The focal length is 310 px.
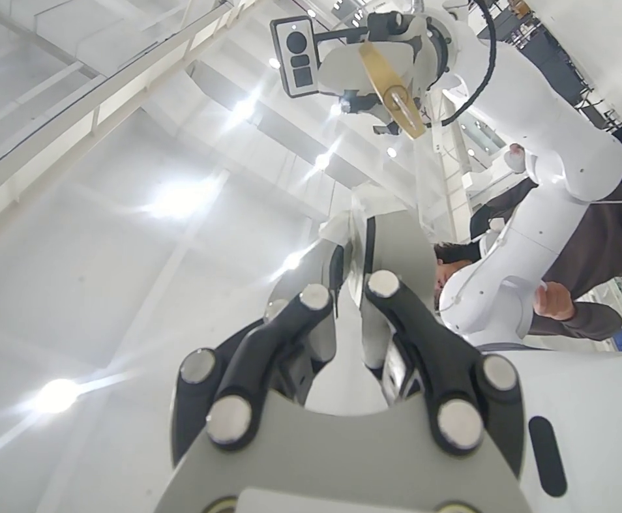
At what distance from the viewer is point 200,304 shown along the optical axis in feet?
11.221

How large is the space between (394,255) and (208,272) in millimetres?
3659

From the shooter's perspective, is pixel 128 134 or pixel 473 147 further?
pixel 473 147

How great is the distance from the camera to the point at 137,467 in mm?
2631

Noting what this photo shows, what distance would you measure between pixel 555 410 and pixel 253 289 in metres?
3.527

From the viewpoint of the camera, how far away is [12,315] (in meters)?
2.622

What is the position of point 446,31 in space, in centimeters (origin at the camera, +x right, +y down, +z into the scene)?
(15.7, -25.6, 30.9)

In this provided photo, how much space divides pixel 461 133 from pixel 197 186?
17.112ft

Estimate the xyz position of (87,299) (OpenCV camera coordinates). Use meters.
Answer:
(-2.004, 0.382, 2.944)

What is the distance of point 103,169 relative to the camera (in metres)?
3.366

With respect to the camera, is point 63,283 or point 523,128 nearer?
point 523,128

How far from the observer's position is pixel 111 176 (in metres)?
3.380

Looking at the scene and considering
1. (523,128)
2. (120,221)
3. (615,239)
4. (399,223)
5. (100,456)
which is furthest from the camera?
(120,221)

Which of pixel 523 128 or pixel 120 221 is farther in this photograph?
pixel 120 221

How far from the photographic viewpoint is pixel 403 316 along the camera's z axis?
90 mm

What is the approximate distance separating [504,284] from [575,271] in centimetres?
73.5

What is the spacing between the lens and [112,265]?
3.140 metres

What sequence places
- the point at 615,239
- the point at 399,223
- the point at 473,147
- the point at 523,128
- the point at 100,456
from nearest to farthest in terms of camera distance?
the point at 399,223, the point at 523,128, the point at 615,239, the point at 100,456, the point at 473,147

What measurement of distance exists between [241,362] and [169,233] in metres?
3.760

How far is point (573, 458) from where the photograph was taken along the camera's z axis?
0.303 meters

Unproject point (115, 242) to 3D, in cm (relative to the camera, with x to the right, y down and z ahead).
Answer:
(-194.2, -14.3, 321.5)

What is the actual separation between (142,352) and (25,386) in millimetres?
844

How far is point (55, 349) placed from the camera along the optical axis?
2.704 metres
